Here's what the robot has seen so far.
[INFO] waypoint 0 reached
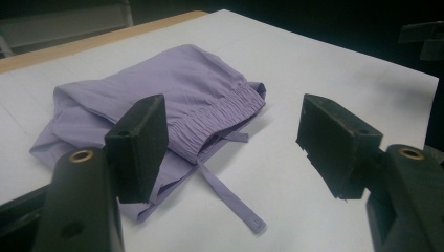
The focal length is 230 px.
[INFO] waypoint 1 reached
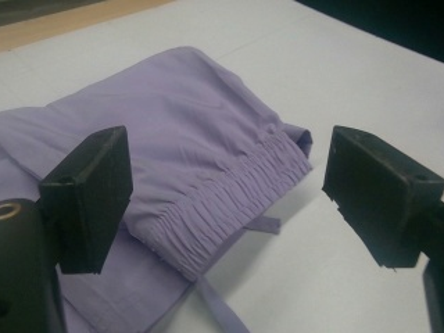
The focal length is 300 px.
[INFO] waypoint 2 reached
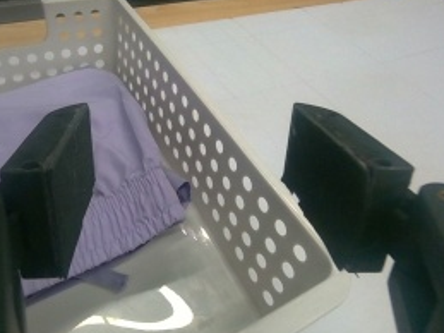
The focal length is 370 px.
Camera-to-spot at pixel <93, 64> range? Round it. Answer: It's about 33 centimetres away.
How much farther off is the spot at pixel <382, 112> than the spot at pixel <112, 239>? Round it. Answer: 19 centimetres more distance.
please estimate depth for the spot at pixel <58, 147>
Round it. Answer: Around 8 centimetres.
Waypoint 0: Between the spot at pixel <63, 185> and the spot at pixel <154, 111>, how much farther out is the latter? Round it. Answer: It's 3 centimetres farther away.
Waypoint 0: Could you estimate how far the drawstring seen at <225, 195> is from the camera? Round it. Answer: Maybe 20 centimetres.
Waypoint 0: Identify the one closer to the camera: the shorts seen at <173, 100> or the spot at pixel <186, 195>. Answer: The spot at pixel <186, 195>.
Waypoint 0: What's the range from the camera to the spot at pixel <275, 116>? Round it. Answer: Approximately 29 centimetres.
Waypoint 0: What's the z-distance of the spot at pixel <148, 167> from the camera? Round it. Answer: The depth is 8 centimetres.
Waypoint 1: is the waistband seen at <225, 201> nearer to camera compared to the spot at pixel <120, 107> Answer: yes
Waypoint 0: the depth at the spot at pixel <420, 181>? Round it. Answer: Approximately 6 centimetres.
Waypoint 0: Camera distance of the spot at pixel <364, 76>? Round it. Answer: Maybe 39 centimetres.
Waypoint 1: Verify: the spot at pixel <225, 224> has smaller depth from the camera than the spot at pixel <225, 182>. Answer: yes
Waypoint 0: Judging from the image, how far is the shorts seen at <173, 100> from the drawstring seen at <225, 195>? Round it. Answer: approx 12 centimetres
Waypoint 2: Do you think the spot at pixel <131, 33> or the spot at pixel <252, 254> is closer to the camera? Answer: the spot at pixel <252, 254>
